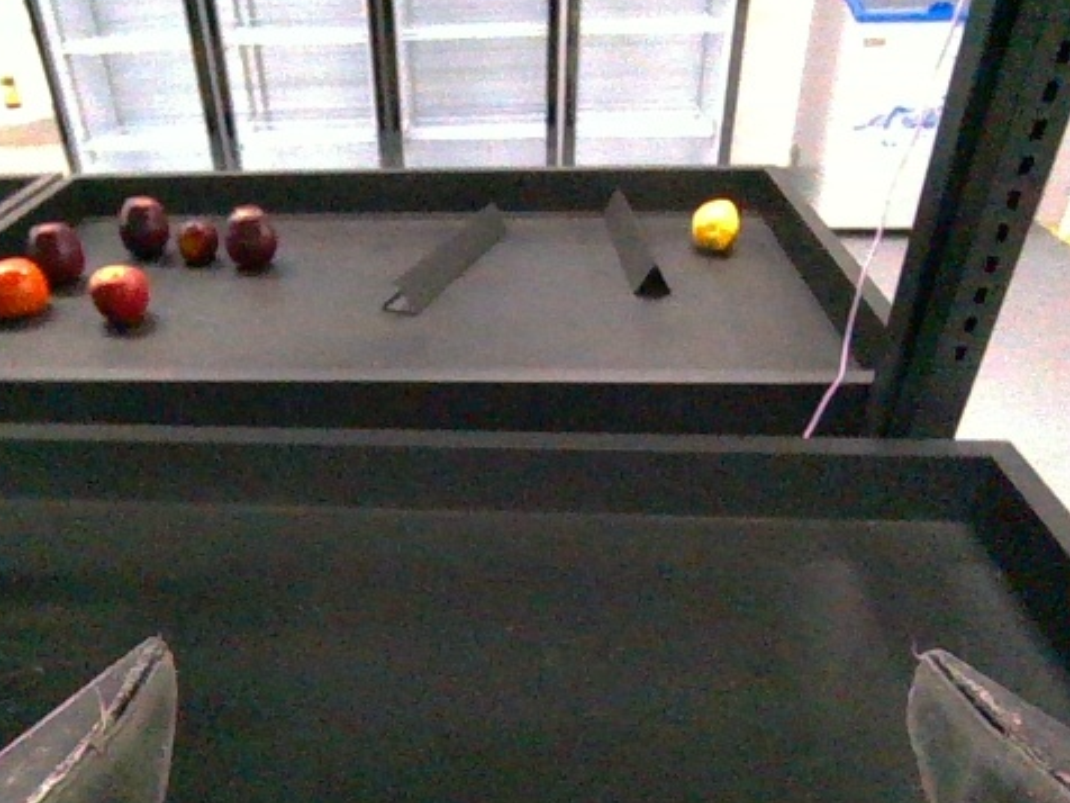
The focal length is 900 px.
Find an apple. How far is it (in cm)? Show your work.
Pixel: (144, 232)
Opposite edges: (144, 196), (144, 259)
Size in pixels = 259 - 196 = 63 px
Actual size ≈ 9.6 cm
Distance from the camera = focal length * actual size / size in pixels = 900 * 9.6 / 63 = 137.1 cm
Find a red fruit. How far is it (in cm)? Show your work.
Pixel: (120, 289)
Opposite edges: (119, 266), (119, 325)
Size in pixels = 325 - 266 = 59 px
Actual size ≈ 7.6 cm
Distance from the camera = focal length * actual size / size in pixels = 900 * 7.6 / 59 = 115.9 cm
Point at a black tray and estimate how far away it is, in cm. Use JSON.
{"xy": [529, 698], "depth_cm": 62.4}
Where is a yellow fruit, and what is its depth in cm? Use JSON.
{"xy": [715, 221], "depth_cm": 133.8}
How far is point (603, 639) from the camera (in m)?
0.668
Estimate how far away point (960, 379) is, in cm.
77.0
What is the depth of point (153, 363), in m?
1.086
